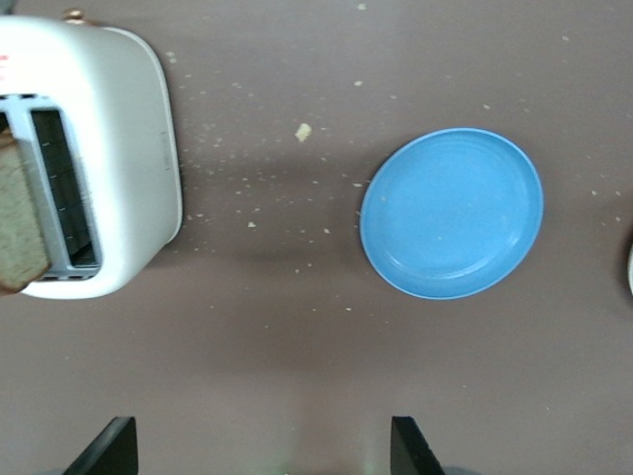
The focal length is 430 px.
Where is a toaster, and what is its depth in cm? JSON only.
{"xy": [78, 90], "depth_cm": 30.8}
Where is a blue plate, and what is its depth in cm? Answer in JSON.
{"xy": [453, 207], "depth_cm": 48.8}
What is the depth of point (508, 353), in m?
0.569
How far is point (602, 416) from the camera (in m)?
0.605
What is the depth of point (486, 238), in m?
0.501
